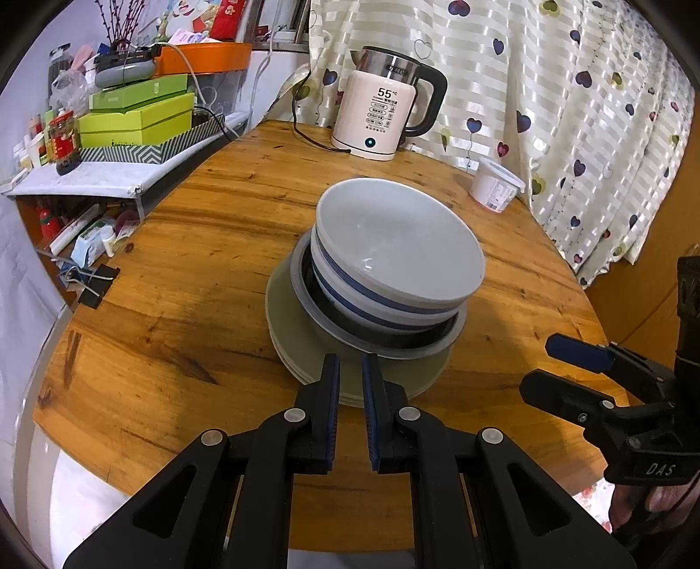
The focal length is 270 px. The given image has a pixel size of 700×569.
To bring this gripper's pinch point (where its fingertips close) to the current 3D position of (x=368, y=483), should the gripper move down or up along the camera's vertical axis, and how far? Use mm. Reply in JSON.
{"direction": "down", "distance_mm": 92}

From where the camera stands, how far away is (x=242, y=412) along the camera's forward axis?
0.521 feet

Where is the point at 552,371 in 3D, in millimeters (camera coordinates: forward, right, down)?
(249, 250, 96)

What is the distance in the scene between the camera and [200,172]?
336 mm

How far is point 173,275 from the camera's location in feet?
0.70

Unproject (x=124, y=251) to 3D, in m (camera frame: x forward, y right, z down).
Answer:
(0.213, -0.241, -0.045)

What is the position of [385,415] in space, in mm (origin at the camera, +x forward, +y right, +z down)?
(80, 12, 40)

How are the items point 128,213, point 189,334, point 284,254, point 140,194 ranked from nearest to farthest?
point 189,334
point 284,254
point 140,194
point 128,213

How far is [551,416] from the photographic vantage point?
0.20m

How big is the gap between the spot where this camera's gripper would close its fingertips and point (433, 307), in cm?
5.2

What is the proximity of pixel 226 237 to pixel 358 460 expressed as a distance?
9.57 inches

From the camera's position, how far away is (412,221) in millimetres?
187

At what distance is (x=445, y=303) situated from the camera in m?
0.13

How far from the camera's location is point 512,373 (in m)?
0.23

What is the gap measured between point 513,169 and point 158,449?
94.5 centimetres

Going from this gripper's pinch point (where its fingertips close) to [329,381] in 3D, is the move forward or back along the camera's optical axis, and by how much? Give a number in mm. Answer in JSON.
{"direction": "back", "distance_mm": 32}

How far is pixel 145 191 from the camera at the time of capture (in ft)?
1.07

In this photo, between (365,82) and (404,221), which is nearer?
(404,221)

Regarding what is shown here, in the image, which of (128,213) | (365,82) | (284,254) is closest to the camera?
(284,254)

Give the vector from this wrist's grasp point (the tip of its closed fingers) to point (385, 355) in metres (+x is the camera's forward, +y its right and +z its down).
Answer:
(0.012, 0.020, -0.001)

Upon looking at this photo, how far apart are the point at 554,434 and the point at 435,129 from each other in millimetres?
720

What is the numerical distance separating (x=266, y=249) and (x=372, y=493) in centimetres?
23.7

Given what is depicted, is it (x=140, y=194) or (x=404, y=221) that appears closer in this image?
(x=404, y=221)

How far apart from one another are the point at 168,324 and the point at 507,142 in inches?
35.21

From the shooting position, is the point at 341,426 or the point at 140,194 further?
the point at 140,194

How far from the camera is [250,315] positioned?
21.0 cm

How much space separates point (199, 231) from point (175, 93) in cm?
36.6
